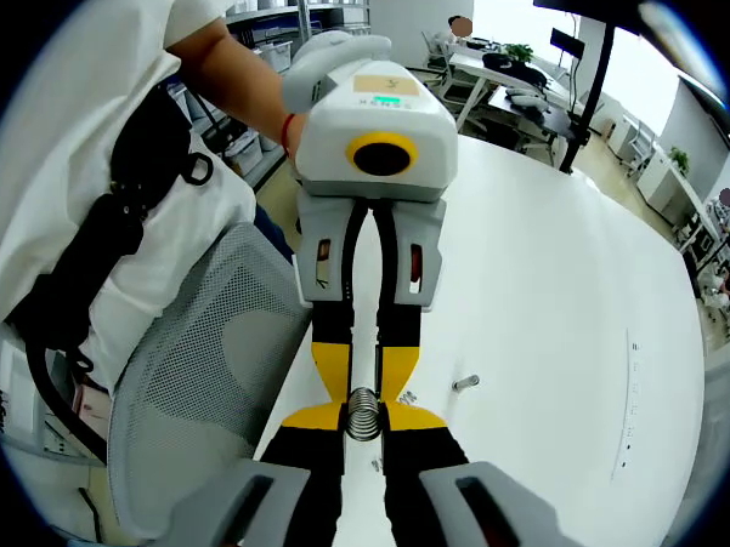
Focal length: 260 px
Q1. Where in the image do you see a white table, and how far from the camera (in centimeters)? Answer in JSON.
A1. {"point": [542, 285], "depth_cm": 35.0}

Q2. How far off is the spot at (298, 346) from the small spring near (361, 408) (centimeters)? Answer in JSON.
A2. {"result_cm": 27.1}

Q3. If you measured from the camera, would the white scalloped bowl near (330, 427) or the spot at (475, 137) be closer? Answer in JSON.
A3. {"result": null}

